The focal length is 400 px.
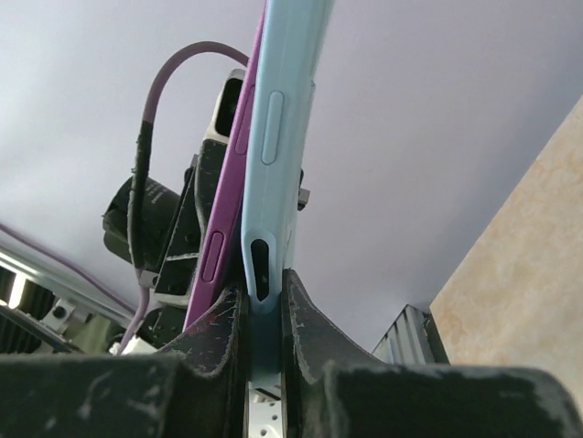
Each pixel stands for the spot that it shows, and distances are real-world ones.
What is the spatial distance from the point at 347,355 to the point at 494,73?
0.61 metres

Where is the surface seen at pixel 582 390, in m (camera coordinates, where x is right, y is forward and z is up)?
(0.234, 0.320, -0.138)

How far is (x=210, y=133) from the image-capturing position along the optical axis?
263 mm

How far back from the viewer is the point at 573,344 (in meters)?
0.35

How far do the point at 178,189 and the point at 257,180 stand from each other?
0.61 m

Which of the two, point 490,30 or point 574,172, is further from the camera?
point 490,30

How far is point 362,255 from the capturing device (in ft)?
2.25

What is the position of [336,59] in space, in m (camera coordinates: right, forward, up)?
(0.066, 0.590, 0.237)

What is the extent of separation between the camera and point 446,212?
64.5 cm

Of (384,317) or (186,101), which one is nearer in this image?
(186,101)

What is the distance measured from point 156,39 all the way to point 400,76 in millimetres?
379

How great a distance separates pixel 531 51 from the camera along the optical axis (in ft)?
1.82

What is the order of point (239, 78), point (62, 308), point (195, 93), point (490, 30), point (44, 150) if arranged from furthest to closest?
point (62, 308) → point (44, 150) → point (195, 93) → point (490, 30) → point (239, 78)

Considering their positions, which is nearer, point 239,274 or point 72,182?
point 239,274

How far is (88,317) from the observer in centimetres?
78.6

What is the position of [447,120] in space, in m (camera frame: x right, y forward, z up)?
(0.233, 0.599, 0.148)

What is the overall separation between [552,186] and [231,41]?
48.1 cm

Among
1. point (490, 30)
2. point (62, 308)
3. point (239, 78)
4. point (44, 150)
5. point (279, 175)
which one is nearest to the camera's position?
point (279, 175)

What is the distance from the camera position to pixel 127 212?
0.989 ft

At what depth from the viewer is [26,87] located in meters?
0.66

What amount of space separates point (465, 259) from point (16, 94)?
2.599 feet

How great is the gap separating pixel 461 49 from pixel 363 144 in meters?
0.19

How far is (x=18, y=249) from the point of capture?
2.517ft
